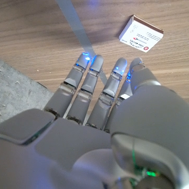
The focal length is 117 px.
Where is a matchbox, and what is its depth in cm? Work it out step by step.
Position in the image: (141, 33)
Edge pixels: (124, 26), (156, 43)
Size in the image = √((156 − 124)² + (43 − 26)²) = 36 px
True size ≈ 5.7 cm
Depth = focal length × true size ÷ size in the image = 117 × 5.7 ÷ 36 = 18.5 cm
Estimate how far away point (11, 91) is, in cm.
30.0
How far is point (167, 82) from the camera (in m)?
0.32
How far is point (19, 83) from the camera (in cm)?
32.0
